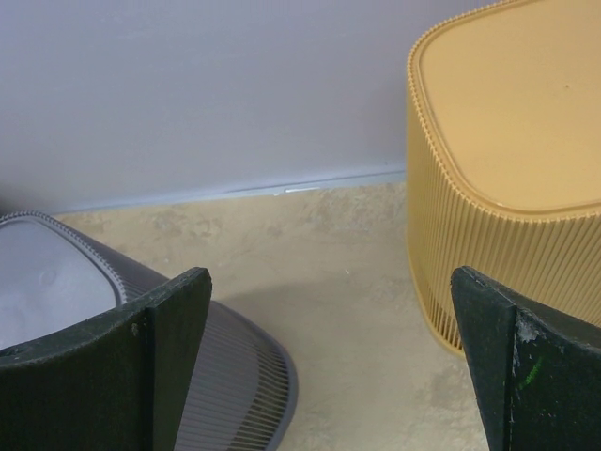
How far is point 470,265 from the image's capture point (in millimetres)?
286

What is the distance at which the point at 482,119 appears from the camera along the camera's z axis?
0.872 ft

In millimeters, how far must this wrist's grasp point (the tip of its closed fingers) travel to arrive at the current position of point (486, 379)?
62

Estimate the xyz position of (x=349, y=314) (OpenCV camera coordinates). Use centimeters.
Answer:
(6.5, 11.7, 53.0)

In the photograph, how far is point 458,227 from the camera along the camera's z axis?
0.871 ft

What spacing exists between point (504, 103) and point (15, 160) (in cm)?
73.0

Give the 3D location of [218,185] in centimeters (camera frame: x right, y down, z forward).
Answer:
(-13.6, -6.6, 69.3)

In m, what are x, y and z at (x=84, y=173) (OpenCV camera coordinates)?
(-0.356, -0.086, 0.698)

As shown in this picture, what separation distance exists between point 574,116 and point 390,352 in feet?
1.117

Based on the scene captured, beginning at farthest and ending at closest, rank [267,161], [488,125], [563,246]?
[267,161] > [488,125] > [563,246]

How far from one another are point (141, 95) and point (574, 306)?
0.547m

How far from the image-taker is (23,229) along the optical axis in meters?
0.335

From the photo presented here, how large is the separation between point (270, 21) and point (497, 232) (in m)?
0.341

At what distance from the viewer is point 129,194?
73.8 centimetres

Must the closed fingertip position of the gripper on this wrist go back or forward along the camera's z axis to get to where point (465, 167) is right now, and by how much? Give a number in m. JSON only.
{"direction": "forward", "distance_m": 0.103}

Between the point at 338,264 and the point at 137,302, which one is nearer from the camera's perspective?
the point at 137,302

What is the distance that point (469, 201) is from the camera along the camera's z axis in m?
0.240

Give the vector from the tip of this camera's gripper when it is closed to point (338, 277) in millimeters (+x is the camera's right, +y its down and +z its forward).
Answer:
(42, 54, 412)

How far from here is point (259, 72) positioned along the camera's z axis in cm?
50.1

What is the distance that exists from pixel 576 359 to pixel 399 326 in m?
0.452

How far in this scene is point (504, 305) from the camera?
9.9cm

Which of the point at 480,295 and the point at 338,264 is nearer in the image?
the point at 480,295

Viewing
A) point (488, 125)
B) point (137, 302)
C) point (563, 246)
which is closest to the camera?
point (137, 302)

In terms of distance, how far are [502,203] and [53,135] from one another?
639 millimetres

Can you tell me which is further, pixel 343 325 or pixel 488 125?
pixel 343 325

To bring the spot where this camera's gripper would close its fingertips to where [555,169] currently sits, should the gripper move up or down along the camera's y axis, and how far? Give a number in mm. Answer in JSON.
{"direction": "up", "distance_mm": 52}

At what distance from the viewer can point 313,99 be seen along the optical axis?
20.72 inches
